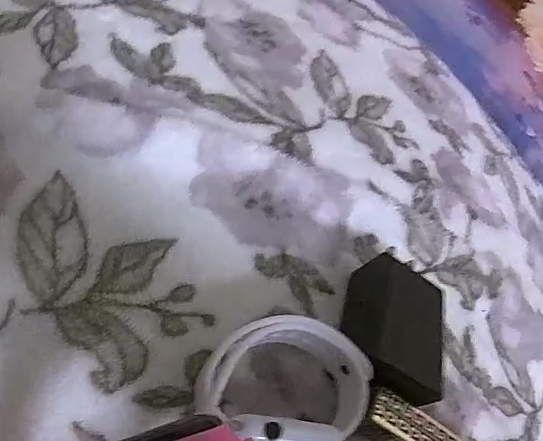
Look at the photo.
estimated depth of the spot at pixel (402, 421):
7 in
nearest pick (the spot at pixel (274, 249), the spot at pixel (473, 48)):
the spot at pixel (274, 249)
the spot at pixel (114, 38) camera distance:
9 in
real distance the spot at pixel (320, 106) to the spot at pixel (402, 421):
6 in
closest between the spot at pixel (467, 123) and the spot at pixel (61, 4):
the spot at pixel (61, 4)
